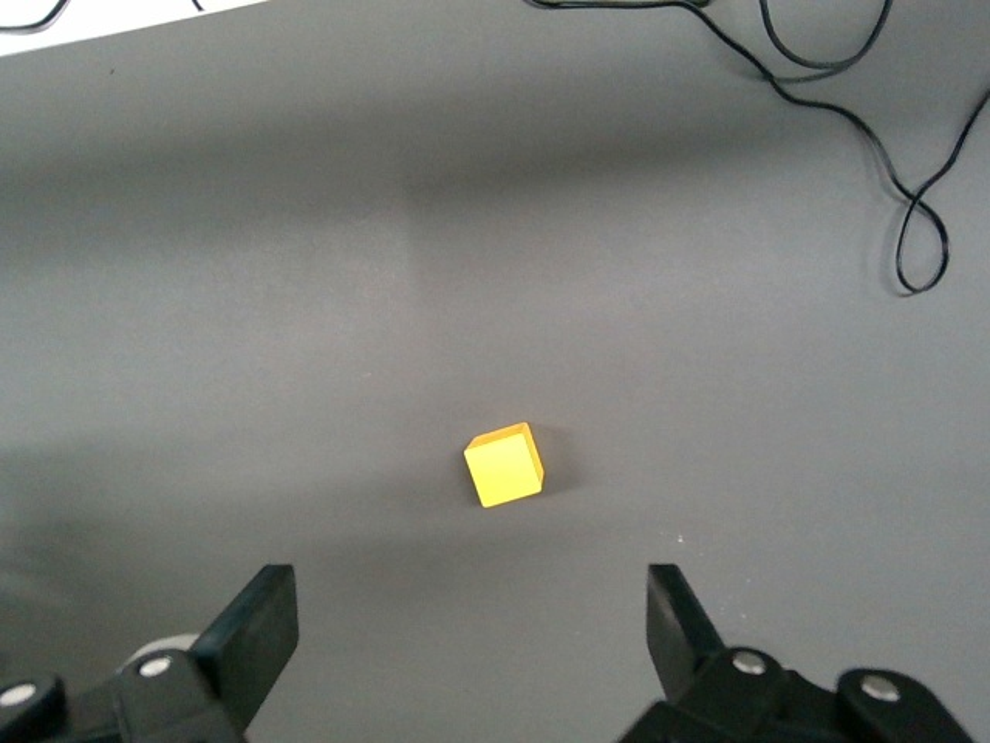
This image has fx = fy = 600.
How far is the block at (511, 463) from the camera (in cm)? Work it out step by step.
Actual size: about 5.9 cm
Opposite edges: (470, 477), (539, 454)
Size in the image = sqrt((539 - 470)^2 + (477 - 454)^2) = 73 px
Distance from the camera = focal length * actual size / size in the image = 600 * 5.9 / 73 = 48.5 cm
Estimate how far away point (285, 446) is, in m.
0.553
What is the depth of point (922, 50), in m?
0.458
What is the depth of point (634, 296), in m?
0.502
